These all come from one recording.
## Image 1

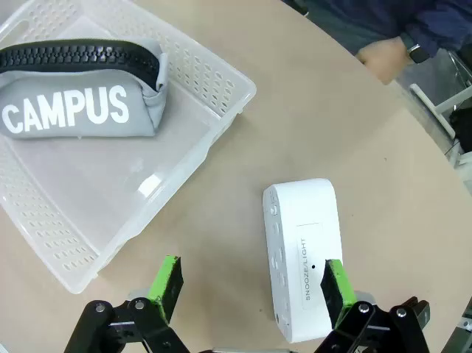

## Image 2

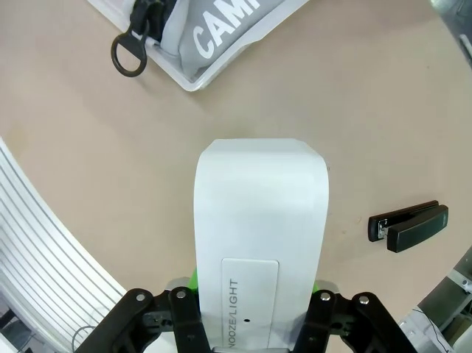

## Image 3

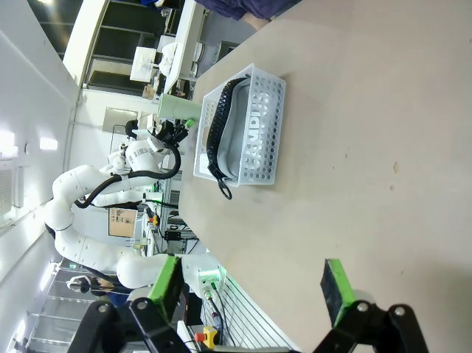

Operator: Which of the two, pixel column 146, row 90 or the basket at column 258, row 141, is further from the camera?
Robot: pixel column 146, row 90
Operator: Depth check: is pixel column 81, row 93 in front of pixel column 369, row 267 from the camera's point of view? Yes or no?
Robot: no
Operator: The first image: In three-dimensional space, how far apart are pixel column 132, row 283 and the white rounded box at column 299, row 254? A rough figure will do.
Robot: 6 in
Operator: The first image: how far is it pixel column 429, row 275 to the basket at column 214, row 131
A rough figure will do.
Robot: 13 in
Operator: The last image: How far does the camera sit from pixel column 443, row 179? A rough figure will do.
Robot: 8 in
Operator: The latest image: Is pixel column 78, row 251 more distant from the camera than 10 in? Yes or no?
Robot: yes
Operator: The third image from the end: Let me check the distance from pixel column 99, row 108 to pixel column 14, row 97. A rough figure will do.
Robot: 4 in
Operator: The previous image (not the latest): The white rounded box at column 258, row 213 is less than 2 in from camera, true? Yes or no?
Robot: no
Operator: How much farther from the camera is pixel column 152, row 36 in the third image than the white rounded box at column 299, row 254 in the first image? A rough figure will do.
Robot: 179 in
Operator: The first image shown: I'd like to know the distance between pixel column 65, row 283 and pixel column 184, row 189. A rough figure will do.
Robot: 6 in
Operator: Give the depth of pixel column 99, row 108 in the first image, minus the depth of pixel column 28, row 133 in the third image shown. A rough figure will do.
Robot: -94 in
